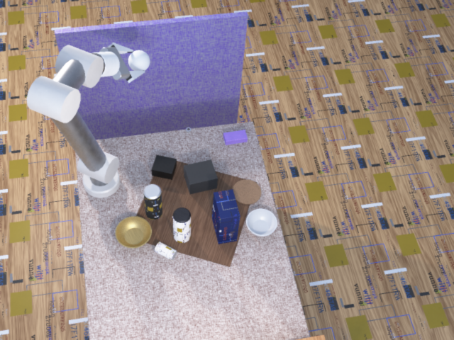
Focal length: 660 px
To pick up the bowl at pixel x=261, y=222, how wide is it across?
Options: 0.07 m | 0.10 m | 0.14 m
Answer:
0.10 m
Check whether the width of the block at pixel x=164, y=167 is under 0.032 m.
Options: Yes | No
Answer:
No
